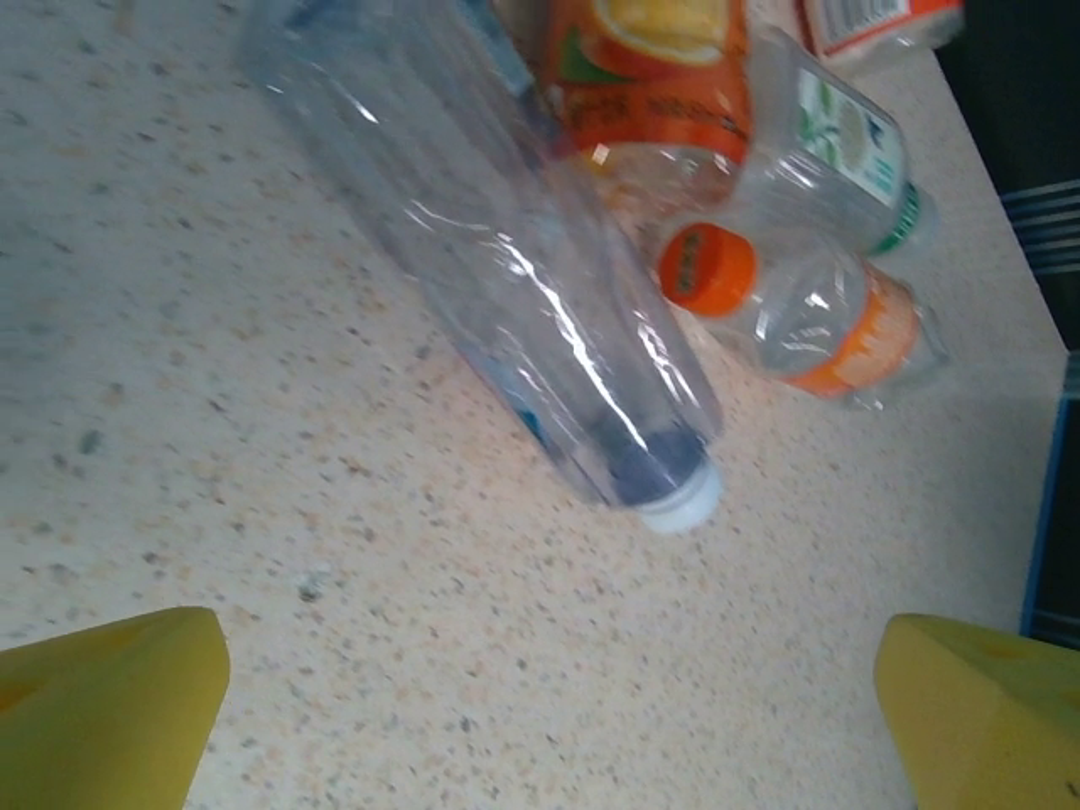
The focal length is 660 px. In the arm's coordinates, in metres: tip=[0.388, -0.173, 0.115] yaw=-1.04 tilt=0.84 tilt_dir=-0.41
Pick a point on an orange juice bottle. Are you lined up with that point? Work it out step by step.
Orange juice bottle: pixel (643, 80)
Where the gripper would land if lowered straight down: (287, 529)
Error right in the image: about 0.072 m
Error up in the image: about 0.117 m
Image right, in the arm's axes = (cos(yaw), sin(yaw)) = (cos(-1.04), sin(-1.04)) = (0.506, -0.862)
Image up, in the arm's axes = (-sin(yaw), cos(yaw)) = (0.862, 0.506)
Move = error right * image right + error up * image up = 0.072 * (0.506, -0.862) + 0.117 * (0.862, 0.506) = (0.137, -0.003) m
Target = tip + move = (0.388, -0.173) + (0.137, -0.003) = (0.525, -0.176) m
Distance to move = sqrt(0.137^2 + (-0.003)^2) = 0.137 m
Lined up (within 0.02 m)? 0.137 >= 0.02, so no
